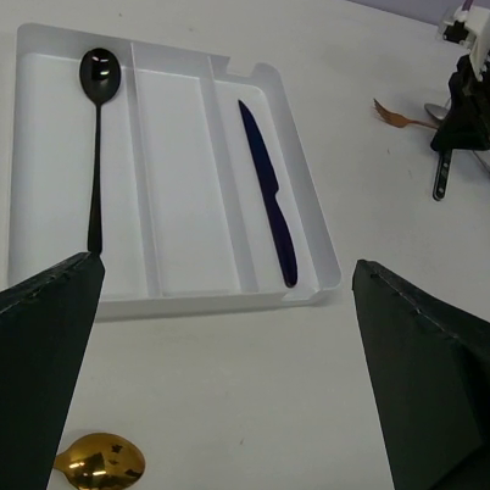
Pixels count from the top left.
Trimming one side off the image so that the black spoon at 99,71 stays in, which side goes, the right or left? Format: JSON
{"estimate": "right"}
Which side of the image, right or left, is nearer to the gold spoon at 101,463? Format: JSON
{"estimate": "left"}
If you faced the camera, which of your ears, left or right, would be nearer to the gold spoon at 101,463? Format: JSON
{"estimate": "right"}
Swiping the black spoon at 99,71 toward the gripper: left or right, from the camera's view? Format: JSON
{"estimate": "right"}
